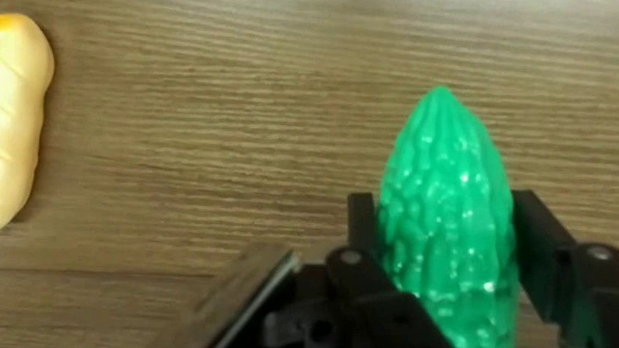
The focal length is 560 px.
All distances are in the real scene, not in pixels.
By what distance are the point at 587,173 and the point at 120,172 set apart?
22.9cm

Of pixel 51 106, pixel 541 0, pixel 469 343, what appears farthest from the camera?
pixel 51 106

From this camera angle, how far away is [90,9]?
0.907 feet

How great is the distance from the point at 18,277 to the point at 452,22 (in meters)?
0.25

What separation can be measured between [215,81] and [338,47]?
6.1cm

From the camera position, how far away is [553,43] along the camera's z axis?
25.5 centimetres

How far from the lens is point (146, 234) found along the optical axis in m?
0.29

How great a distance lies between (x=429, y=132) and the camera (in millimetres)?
161

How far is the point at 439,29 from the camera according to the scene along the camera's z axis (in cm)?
26.0

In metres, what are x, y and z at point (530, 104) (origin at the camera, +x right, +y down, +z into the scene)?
(0.105, -0.033, 0.261)

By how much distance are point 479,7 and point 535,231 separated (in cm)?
14.8

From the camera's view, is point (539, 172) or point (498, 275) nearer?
point (498, 275)

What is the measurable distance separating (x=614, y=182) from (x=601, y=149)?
18 mm

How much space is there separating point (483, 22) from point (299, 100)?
94 millimetres

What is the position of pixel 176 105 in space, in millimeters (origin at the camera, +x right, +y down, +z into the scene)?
(-64, -33, 279)

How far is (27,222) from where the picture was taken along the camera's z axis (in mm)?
296

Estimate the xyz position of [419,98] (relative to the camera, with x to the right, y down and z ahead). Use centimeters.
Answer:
(5.3, -3.6, 26.6)

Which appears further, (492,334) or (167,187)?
(167,187)

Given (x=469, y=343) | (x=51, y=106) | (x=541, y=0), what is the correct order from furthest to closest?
(x=51, y=106) > (x=541, y=0) > (x=469, y=343)

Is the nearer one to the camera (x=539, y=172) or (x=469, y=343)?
(x=469, y=343)

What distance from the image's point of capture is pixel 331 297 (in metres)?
0.12

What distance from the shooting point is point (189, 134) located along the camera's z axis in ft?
0.92

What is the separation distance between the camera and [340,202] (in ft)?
0.91
